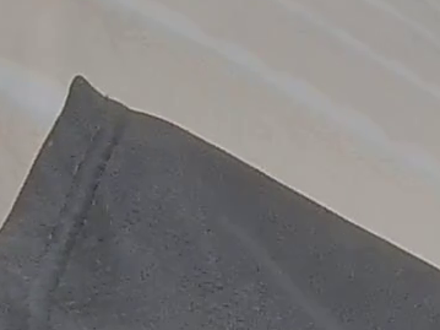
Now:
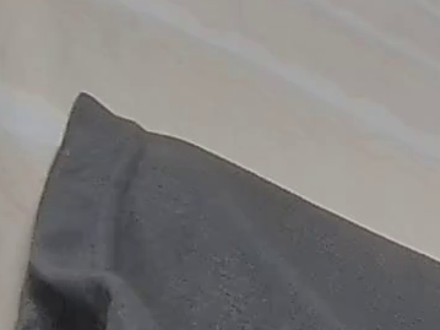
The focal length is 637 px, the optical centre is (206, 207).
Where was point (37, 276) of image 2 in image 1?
[22, 216]
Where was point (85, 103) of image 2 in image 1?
[79, 84]
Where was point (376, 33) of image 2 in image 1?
[368, 52]
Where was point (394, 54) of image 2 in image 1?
[382, 71]
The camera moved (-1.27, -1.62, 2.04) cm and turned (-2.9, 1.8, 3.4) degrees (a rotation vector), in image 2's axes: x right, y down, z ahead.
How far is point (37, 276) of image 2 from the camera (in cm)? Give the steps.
Match in image 1: (22, 216)
Lens distortion: too large to triangulate
Depth ≈ 11.3 cm
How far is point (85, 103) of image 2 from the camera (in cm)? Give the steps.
Match in image 1: (79, 84)
Lens distortion: small
Corrected for the turn = (79, 84) rotated by (2.9, -1.8, -3.4) degrees = (48, 58)
Parallax in y = 58 − 103 = -45 px
Pixels from centre = 58 − 207 = -149 px
Depth = (focal length × move down − pixels from centre × move ahead) ÷ parallax = (637 × (-1.62) − (-149) × 2.04) ÷ (-45) = (-1031.94 − (-303.96)) ÷ (-45) = -727.98 ÷ (-45) = 16.2 cm
